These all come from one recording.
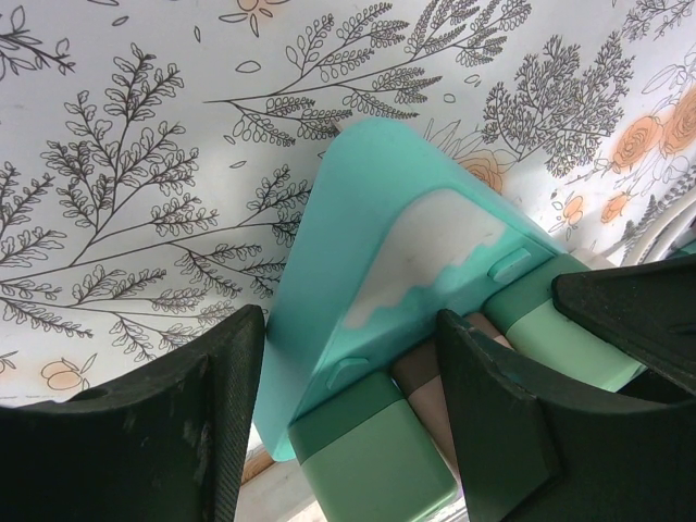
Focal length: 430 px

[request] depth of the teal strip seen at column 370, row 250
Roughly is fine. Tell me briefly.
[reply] Maybe 10 cm.
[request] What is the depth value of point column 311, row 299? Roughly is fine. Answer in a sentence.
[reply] It's 12 cm away.
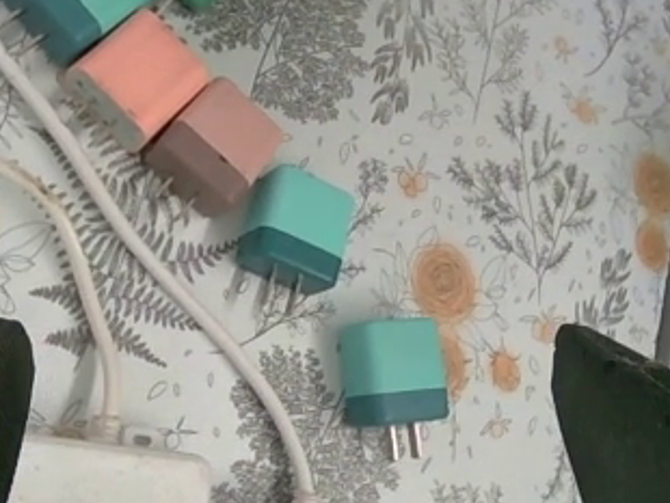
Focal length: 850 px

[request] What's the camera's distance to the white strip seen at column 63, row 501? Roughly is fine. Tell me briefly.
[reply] Estimated at 28 cm.
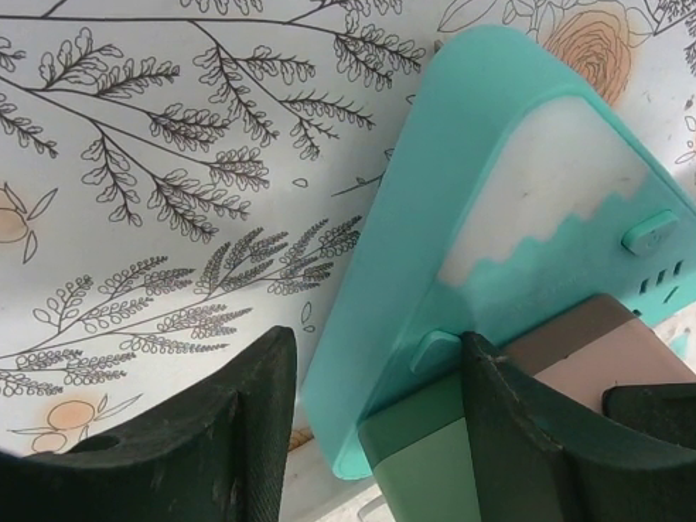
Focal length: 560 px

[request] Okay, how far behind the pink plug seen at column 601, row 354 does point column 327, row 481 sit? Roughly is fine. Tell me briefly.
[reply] Roughly 4 cm.
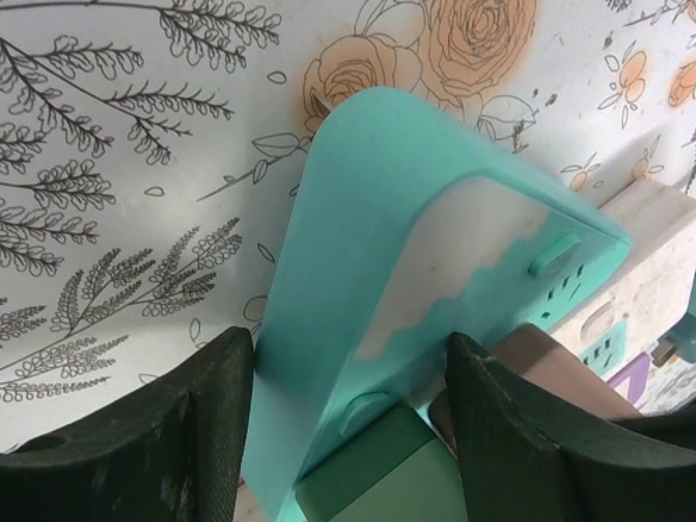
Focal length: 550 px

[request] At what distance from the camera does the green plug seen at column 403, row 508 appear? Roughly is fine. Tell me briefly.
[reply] Looks like 13 cm.
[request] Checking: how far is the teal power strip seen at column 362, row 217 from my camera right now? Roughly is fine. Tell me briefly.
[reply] Looks like 10 cm.
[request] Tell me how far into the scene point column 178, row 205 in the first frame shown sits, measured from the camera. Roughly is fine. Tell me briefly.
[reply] About 13 cm.
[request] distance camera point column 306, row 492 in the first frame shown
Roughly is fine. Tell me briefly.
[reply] Roughly 21 cm.
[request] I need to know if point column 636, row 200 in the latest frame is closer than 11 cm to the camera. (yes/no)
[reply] No.
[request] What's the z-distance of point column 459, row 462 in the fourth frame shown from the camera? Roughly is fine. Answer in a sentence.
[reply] Point column 459, row 462 in the fourth frame shown sits about 12 cm away.
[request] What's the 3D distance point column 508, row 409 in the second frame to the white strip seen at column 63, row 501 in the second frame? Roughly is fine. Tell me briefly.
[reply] Just about 23 cm.
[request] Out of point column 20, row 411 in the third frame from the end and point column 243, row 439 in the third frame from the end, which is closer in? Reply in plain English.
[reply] point column 20, row 411 in the third frame from the end
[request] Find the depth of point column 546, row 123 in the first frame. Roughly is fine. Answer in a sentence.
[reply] I'd estimate 18 cm.
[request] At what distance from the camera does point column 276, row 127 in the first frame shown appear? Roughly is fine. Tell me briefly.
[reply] Maybe 13 cm.
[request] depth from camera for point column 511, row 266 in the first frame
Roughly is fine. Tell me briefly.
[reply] Around 14 cm.
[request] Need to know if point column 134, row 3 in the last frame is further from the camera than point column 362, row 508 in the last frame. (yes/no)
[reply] No.
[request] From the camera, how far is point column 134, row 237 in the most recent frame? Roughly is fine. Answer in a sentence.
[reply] It's roughly 13 cm from the lens.
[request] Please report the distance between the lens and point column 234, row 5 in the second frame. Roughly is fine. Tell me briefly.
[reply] 40 cm or so.
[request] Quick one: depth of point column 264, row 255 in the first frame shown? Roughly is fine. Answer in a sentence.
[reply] I'd say 15 cm.
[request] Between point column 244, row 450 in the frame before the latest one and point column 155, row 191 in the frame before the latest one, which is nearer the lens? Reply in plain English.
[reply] point column 244, row 450 in the frame before the latest one
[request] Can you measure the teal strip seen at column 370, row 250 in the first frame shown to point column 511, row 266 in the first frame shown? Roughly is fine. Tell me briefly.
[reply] Around 6 cm.
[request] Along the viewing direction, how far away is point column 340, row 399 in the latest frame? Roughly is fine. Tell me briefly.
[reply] Roughly 13 cm from the viewpoint.
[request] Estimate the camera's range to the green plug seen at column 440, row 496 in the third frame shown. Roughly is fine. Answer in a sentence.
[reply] It's roughly 13 cm from the lens.
